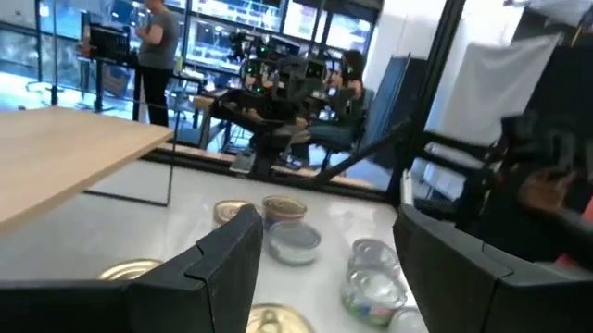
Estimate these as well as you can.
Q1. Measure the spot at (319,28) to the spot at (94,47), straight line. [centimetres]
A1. around 268 centimeters

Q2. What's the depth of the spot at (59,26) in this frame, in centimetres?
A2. around 354 centimeters

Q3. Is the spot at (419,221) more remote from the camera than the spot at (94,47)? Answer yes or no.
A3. no

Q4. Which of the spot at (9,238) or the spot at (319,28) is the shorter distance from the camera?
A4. the spot at (9,238)

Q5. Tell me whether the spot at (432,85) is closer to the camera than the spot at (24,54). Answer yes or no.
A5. yes

